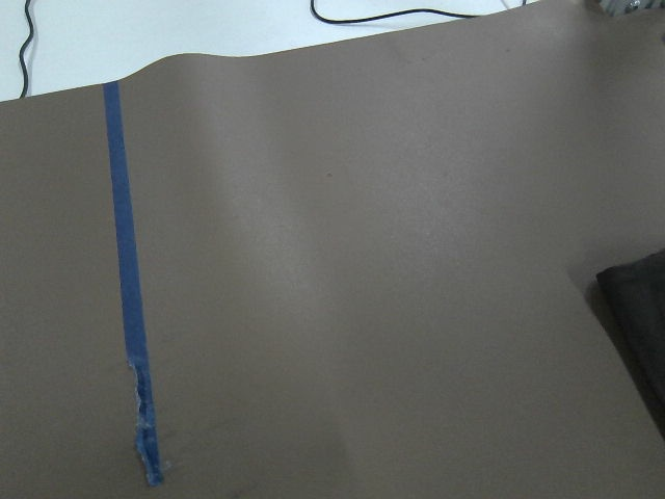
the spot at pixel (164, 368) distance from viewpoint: 9.2 in.
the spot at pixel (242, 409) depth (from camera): 8.9 in.
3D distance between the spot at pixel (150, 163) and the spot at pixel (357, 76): 6.0 in.
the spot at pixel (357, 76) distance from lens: 13.3 in.
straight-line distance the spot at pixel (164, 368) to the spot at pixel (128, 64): 14.9 in.
